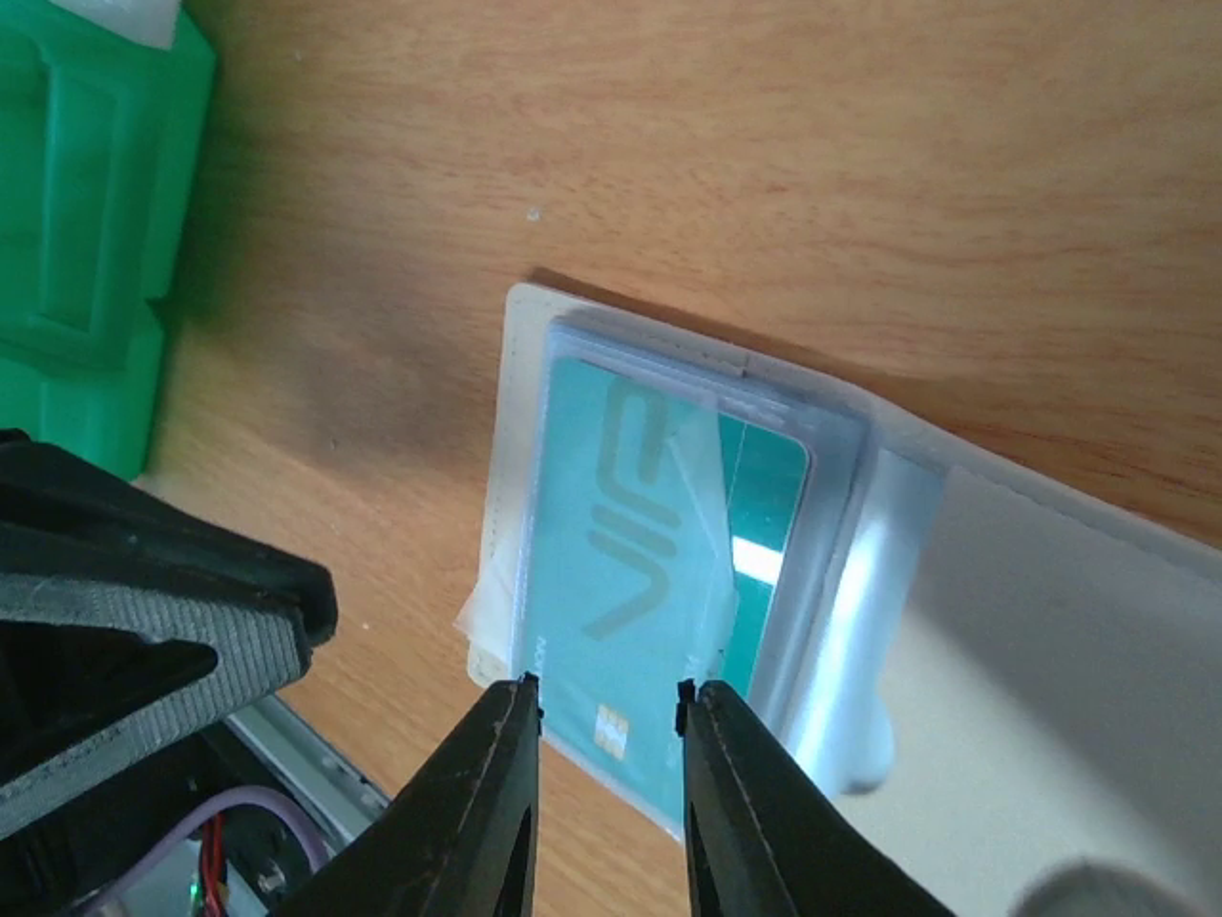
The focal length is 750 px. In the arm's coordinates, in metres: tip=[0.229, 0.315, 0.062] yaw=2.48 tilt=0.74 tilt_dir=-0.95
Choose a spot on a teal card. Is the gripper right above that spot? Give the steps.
Teal card: pixel (650, 516)
Spot straight below the gripper: (779, 605)
Error right in the image ≈ -0.026 m
Error up in the image ≈ 0.010 m
Image right, in the arm's axes = (cos(yaw), sin(yaw)) = (cos(2.48), sin(2.48)) = (-0.789, 0.614)
Image up, in the arm's axes = (-sin(yaw), cos(yaw)) = (-0.614, -0.789)
Move = error right × image right + error up × image up = -0.026 × (-0.789, 0.614) + 0.010 × (-0.614, -0.789) = (0.014, -0.024) m
Goal = tip + move = (0.229, 0.315) + (0.014, -0.024) = (0.243, 0.291) m
Distance to move = √(0.014² + (-0.024)²) = 0.028 m
Lined up (within 0.02 m)? 0.028 ≥ 0.02, so no
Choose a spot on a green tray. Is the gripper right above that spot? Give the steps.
Green tray: pixel (77, 211)
Spot straight below the gripper: (779, 605)
Error right in the image ≈ -0.222 m
Error up in the image ≈ 0.070 m
Image right, in the arm's axes = (cos(yaw), sin(yaw)) = (cos(2.48), sin(2.48)) = (-0.789, 0.614)
Image up, in the arm's axes = (-sin(yaw), cos(yaw)) = (-0.614, -0.789)
Move = error right × image right + error up × image up = -0.222 × (-0.789, 0.614) + 0.070 × (-0.614, -0.789) = (0.132, -0.192) m
Goal = tip + move = (0.229, 0.315) + (0.132, -0.192) = (0.361, 0.123) m
Distance to move = √(0.132² + (-0.192)²) = 0.233 m
Lined up (within 0.02 m)? 0.233 ≥ 0.02, so no
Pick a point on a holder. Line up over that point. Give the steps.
Holder: pixel (512, 440)
Spot straight below the gripper: (779, 605)
Error right in the image ≈ -0.077 m
Error up in the image ≈ 0.015 m
Image right, in the arm's axes = (cos(yaw), sin(yaw)) = (cos(2.48), sin(2.48)) = (-0.789, 0.614)
Image up, in the arm's axes = (-sin(yaw), cos(yaw)) = (-0.614, -0.789)
Move = error right × image right + error up × image up = -0.077 × (-0.789, 0.614) + 0.015 × (-0.614, -0.789) = (0.052, -0.059) m
Goal = tip + move = (0.229, 0.315) + (0.052, -0.059) = (0.281, 0.256) m
Distance to move = √(0.052² + (-0.059)²) = 0.079 m
Lined up to begin with (within 0.02 m)? 0.079 ≥ 0.02, so no
